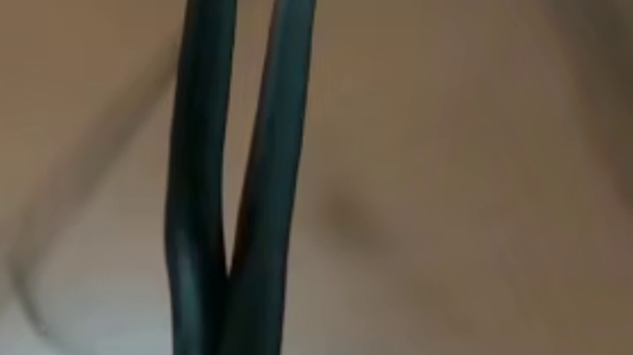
> Camera distance of the surface at (x=39, y=201) (inches)?
13.8 in
> Camera distance of the surface at (x=51, y=240) (inches)?
13.6 in
> Camera distance of the surface at (x=602, y=121) (inches)?
13.5 in
> Camera distance of the surface at (x=602, y=153) (inches)?
13.5 in
> Camera distance of the surface at (x=96, y=319) (inches)?
13.4 in
> Camera distance of the surface at (x=130, y=94) (inches)?
14.0 in
> how far away is the surface at (x=511, y=3) from the camera in this shot
Measure in inches.
13.9 in
> Give the 3D distance separating the surface at (x=511, y=3) and the surface at (x=602, y=121). Measure in inches.
2.6 in
